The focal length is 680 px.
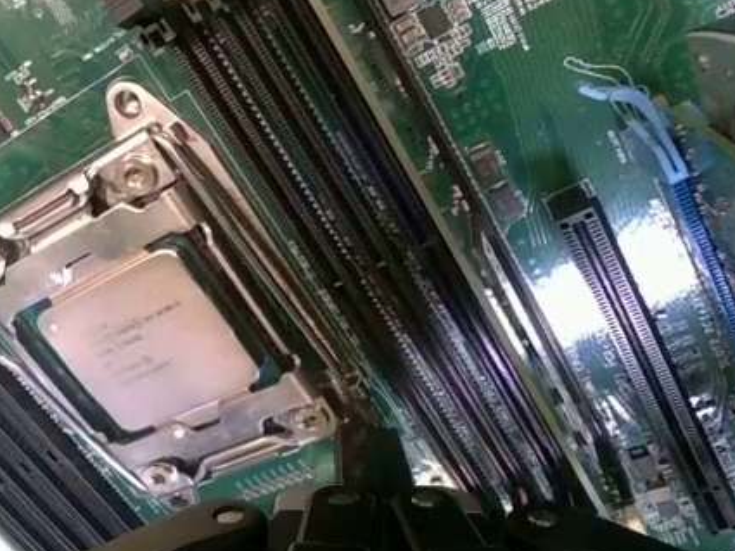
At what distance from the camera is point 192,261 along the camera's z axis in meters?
0.144

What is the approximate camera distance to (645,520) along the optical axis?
0.585 ft

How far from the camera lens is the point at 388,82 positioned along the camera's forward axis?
0.124m

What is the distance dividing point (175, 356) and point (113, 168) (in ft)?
0.149

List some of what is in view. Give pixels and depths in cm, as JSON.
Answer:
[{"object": "cpu", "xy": [144, 335], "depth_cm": 15.2}]

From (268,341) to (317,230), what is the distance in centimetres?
3.0

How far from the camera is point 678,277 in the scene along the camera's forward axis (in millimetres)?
145

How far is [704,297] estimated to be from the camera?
14.8 centimetres

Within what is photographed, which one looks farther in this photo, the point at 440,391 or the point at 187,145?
the point at 440,391

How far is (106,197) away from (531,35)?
9.2cm

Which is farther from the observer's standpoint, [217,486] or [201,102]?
[217,486]

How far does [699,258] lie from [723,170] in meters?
0.041

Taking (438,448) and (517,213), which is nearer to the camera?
(517,213)

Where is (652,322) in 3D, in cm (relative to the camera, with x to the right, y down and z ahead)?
(5.7, 0.9, 14.2)

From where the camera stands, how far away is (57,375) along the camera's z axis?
165mm

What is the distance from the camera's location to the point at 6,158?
0.142m

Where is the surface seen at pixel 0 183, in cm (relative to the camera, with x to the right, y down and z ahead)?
(-8.2, -2.0, 14.5)

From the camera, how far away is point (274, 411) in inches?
6.37
